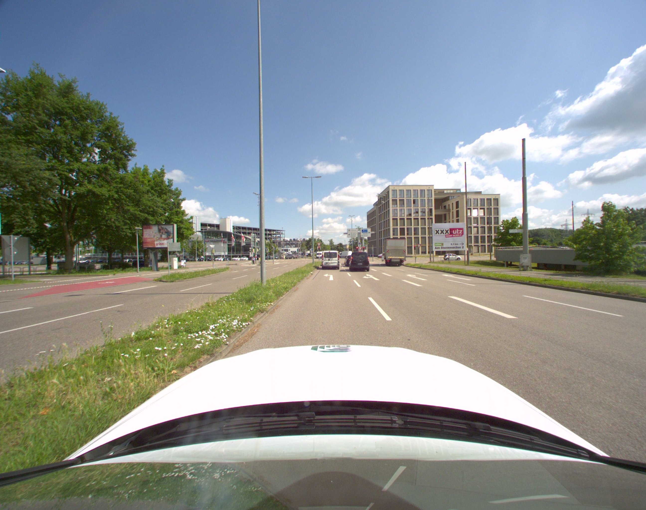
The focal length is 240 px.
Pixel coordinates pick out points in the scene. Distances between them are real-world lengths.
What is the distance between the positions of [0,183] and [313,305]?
70.1 ft

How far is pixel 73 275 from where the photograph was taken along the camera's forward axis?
22480mm

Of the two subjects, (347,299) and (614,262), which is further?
(614,262)

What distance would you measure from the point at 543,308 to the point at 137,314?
11215mm

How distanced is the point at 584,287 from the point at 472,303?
6.20 meters

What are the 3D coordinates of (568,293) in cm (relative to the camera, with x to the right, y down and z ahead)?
(919, 151, 922)

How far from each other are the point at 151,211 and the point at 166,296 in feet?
87.3

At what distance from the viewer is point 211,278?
18969mm

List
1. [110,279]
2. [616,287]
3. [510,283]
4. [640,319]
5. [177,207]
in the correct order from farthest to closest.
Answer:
[177,207] > [110,279] > [510,283] > [616,287] > [640,319]

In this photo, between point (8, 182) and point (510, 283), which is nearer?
point (510, 283)

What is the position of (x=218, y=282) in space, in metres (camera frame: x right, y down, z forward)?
(-6.94, 1.83, 15.43)

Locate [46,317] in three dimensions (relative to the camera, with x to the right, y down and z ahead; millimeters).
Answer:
(-7773, 1754, 6700)

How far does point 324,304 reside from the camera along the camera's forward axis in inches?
287

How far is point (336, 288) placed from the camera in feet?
36.2

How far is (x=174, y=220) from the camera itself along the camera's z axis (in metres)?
35.8

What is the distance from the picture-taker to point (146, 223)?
96.7ft

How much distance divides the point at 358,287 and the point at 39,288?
18672 mm

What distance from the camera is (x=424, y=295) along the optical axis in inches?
344

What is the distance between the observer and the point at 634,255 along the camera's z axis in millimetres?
13573

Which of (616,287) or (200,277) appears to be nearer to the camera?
(616,287)

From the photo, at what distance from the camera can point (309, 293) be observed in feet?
31.7

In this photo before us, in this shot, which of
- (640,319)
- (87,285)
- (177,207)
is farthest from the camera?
(177,207)

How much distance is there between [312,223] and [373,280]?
65.7 ft
